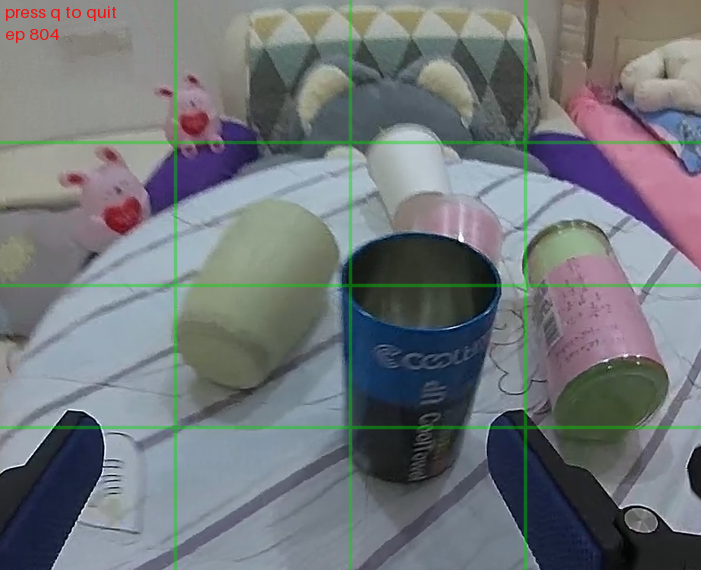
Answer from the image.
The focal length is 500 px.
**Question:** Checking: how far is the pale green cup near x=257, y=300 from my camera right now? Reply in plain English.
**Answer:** Seen from the camera, the pale green cup near x=257, y=300 lies at a depth of 10.7 inches.

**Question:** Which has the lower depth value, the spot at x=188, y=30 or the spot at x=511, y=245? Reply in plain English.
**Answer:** The spot at x=188, y=30 and the spot at x=511, y=245 differ in depth, and the closer of them is the spot at x=511, y=245.

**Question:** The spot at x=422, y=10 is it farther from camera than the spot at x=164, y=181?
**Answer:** yes

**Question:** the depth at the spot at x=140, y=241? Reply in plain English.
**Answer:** From the viewpoint of this photo, the spot at x=140, y=241 is 16.5 inches away.

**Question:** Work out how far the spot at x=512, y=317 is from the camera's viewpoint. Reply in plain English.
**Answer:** The z-distance from the camera to the spot at x=512, y=317 is 13.2 inches.

